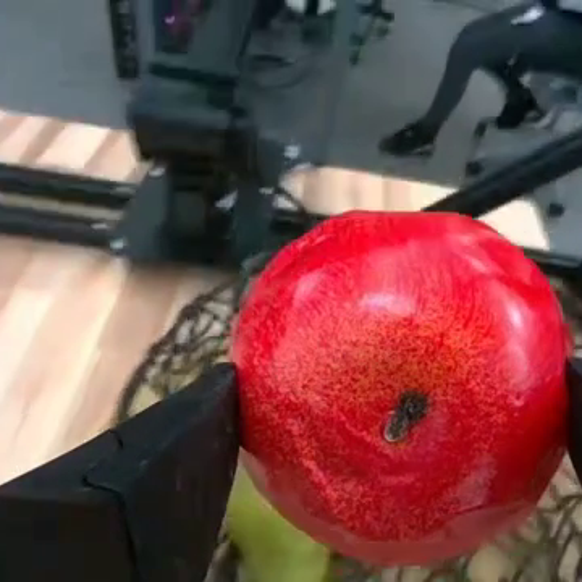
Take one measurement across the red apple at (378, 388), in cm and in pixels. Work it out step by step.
Real size ≈ 6.1 cm
Endpoints: (240, 388), (566, 388)
Size in pixels = 566 - 240 = 326 px
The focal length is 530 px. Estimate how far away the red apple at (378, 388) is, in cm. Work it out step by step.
Distance from the camera = focal length × real size / size in pixels = 530 × 6.1 / 326 = 9.9 cm
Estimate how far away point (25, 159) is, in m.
0.517
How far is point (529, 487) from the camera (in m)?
0.098
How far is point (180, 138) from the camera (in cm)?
36.8
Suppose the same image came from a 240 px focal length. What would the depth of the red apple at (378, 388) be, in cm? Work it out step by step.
Distance from the camera = focal length × real size / size in pixels = 240 × 6.1 / 326 = 4.5 cm
